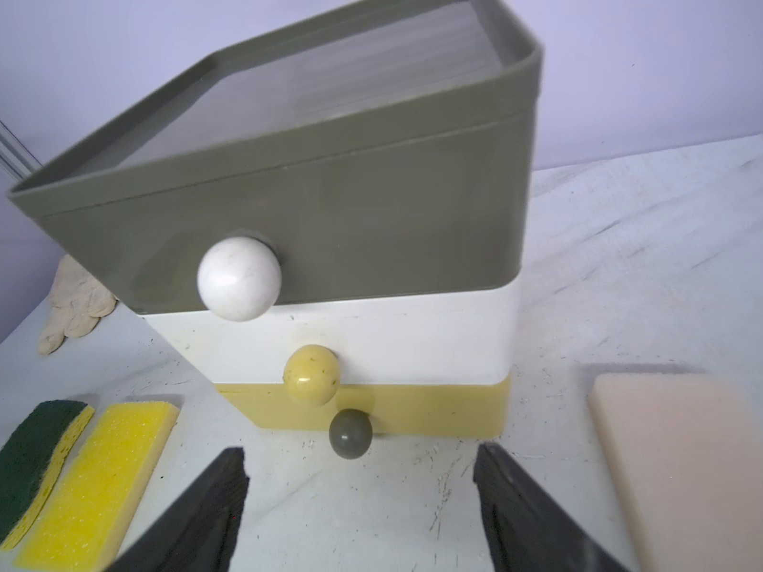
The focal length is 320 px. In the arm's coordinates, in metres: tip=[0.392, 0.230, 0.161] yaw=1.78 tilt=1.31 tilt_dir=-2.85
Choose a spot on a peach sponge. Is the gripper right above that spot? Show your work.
Peach sponge: at (698, 470)
Where the gripper would land: (426, 559)
Error right in the image ≈ 0.155 m
Error up in the image ≈ 0.030 m
Image right, in the arm's axes = (cos(yaw), sin(yaw)) = (cos(1.78), sin(1.78)) = (-0.208, 0.978)
Image up, in the arm's axes = (-sin(yaw), cos(yaw)) = (-0.978, -0.208)
Move = error right · image right + error up · image up = 0.155 · (-0.208, 0.978) + 0.030 · (-0.978, -0.208) = (-0.062, 0.145) m
New position = tip + move = (0.392, 0.230) + (-0.062, 0.145) = (0.330, 0.375) m
Length of the move = √((-0.062)² + 0.145²) = 0.158 m
Lined up (within 0.02 m)? 0.158 ≥ 0.02, so no
